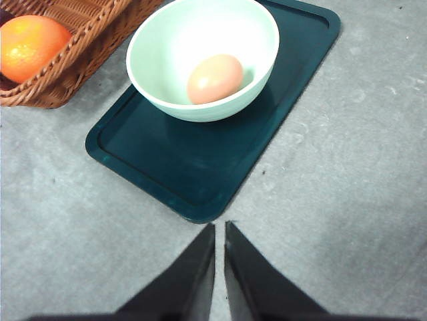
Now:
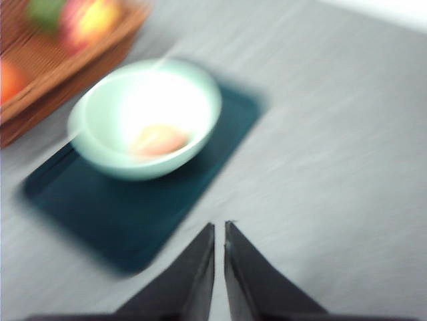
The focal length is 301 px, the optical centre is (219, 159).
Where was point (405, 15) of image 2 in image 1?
out of view
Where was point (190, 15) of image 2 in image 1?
out of view
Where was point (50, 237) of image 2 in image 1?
[121, 188]
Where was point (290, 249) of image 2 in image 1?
[381, 198]
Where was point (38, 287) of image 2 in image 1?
[115, 237]
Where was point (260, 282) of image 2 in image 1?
on the gripper
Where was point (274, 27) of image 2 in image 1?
out of view
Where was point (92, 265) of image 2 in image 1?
[163, 215]
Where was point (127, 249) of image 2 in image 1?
[196, 200]
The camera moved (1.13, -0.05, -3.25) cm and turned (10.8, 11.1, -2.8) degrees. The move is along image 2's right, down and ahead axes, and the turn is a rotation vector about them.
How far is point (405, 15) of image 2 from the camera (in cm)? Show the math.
In image 1: out of view, so can't triangulate
Depth: about 54.2 cm
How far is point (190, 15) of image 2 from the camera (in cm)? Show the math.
In image 1: out of view, so can't triangulate
Depth: about 51.6 cm
